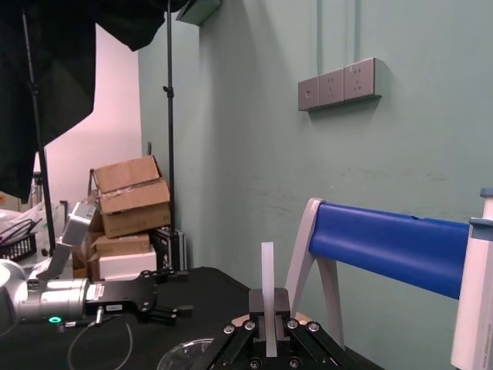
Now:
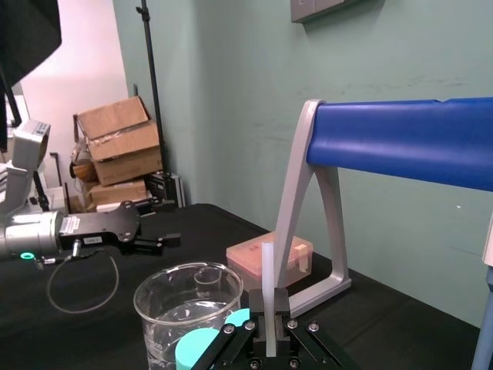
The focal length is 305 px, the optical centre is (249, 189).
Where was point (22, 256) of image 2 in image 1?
[50, 320]
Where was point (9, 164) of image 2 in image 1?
[59, 239]
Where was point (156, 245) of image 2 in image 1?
[171, 316]
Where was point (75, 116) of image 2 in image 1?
[92, 170]
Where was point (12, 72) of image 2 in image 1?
[47, 134]
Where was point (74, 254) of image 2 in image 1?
[97, 321]
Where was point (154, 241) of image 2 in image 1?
[169, 312]
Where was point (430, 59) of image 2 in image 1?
[418, 156]
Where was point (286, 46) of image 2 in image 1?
[293, 128]
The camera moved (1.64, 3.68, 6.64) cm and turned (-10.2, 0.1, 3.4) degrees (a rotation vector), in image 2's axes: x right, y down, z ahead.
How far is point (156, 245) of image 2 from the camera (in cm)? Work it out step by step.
Same point in image 1: (171, 316)
Lens distortion: small
With the camera's turn undone = (171, 316) rotated by (10.2, -0.1, -3.4) degrees = (181, 260)
Shift in x = 181 - 156 = 25 px
Pixels from centre = 181 - 249 = -68 px
Depth = (focal length · move right - pixels from centre · move ahead) / shift = (305 · 1.64 - (-68) · 6.64) / 25 = (500.2 - (-451.52)) / 25 = 951.72 / 25 = 38.1 cm
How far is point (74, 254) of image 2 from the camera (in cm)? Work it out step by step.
Same point in image 1: (97, 321)
Lens distortion: small
With the camera's turn undone = (97, 321) rotated by (10.2, -0.1, -3.4) degrees = (112, 269)
Shift in x = 112 - 74 = 38 px
Pixels from centre = 112 - 249 = -137 px
Depth = (focal length · move right - pixels from centre · move ahead) / shift = (305 · 1.64 - (-137) · 6.64) / 38 = (500.2 - (-909.68)) / 38 = 1409.88 / 38 = 37.1 cm
